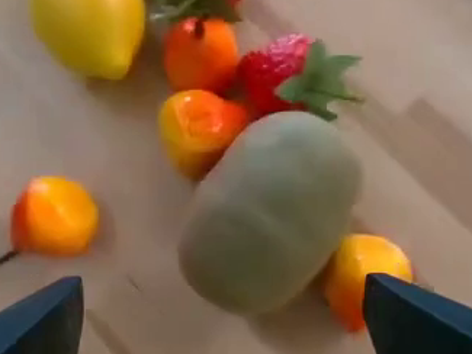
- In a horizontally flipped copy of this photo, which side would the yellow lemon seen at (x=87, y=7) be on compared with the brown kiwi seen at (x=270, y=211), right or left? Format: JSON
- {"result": "right"}
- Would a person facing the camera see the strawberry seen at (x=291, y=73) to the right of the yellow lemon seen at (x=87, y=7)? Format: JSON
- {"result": "no"}
